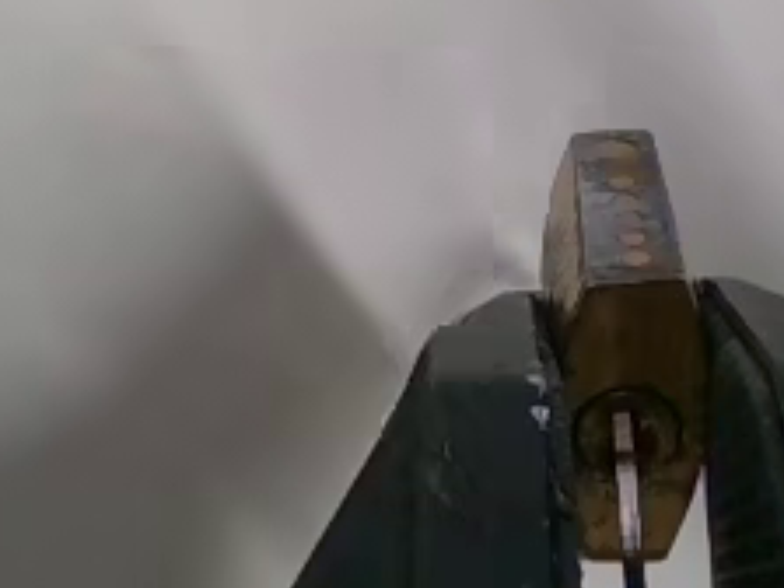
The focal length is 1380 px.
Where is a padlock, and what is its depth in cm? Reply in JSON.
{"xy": [624, 288], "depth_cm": 9.6}
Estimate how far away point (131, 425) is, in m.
0.091
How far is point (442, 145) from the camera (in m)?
0.134
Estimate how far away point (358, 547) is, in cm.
7.0
